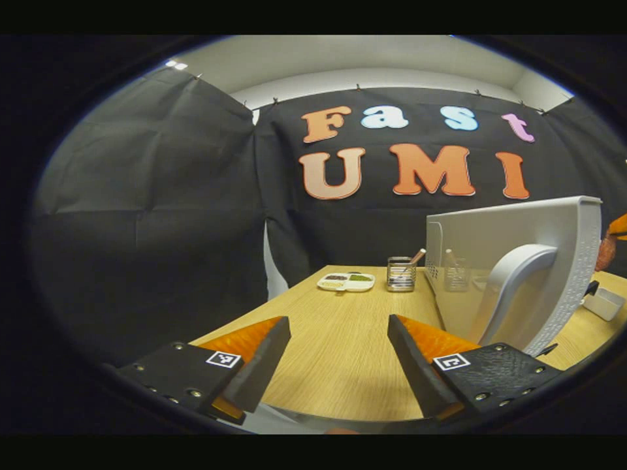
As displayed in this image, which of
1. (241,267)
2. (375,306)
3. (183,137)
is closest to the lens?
(375,306)

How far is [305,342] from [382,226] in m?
0.73

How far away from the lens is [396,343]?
116 mm

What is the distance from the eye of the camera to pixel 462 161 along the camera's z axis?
2.395 feet

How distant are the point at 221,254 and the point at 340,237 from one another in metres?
0.58

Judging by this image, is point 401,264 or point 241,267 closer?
point 401,264

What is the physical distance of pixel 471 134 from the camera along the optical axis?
69.5 centimetres

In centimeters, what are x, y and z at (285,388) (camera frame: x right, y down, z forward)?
(-4.5, 22.7, 20.1)

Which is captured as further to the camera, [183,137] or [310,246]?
[310,246]

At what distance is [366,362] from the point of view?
253 millimetres

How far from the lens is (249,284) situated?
3.530 ft

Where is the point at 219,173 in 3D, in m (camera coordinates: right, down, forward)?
(-0.474, -0.340, 0.923)

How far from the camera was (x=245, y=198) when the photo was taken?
1070 mm

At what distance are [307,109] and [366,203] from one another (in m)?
0.73

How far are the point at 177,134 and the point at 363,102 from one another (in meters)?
0.95

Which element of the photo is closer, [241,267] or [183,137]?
[183,137]

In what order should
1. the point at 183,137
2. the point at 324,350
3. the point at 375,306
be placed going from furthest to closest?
1. the point at 183,137
2. the point at 375,306
3. the point at 324,350

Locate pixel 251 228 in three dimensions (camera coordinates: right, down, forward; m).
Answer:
(-0.341, -0.039, 1.103)

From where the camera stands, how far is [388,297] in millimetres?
513

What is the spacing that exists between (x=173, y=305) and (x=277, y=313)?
548 millimetres

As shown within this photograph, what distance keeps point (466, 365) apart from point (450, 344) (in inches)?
1.32

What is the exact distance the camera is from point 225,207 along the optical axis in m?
0.95

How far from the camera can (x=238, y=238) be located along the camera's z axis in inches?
40.04
